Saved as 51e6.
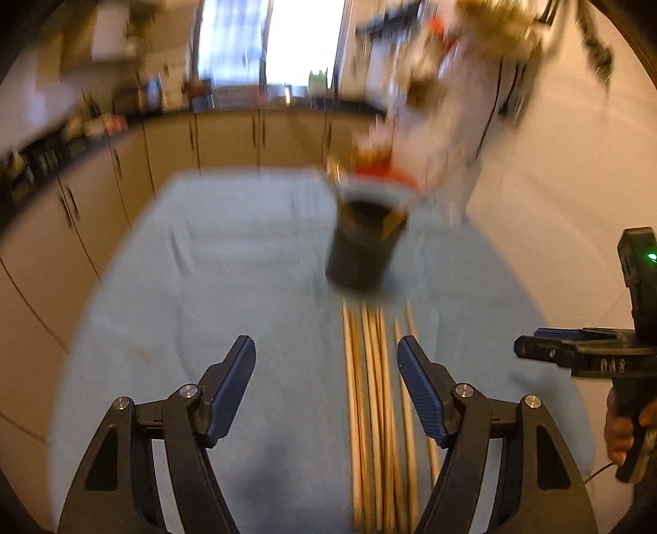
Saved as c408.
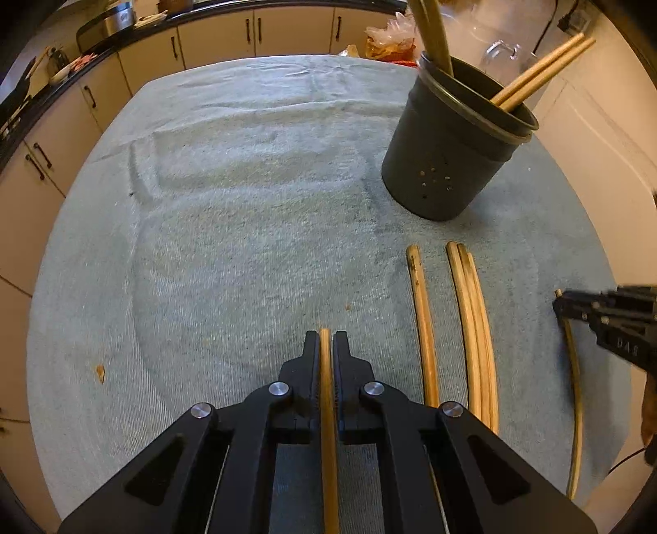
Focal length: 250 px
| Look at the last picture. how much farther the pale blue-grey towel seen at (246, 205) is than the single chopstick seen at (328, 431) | 5 centimetres |
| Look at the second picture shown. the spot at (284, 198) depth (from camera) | 16 centimetres |
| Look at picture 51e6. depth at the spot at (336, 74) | 142 centimetres |
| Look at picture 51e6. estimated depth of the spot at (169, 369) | 20 centimetres |
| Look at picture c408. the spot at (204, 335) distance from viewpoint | 12 centimetres |
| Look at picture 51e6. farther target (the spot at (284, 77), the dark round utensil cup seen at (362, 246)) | the spot at (284, 77) |
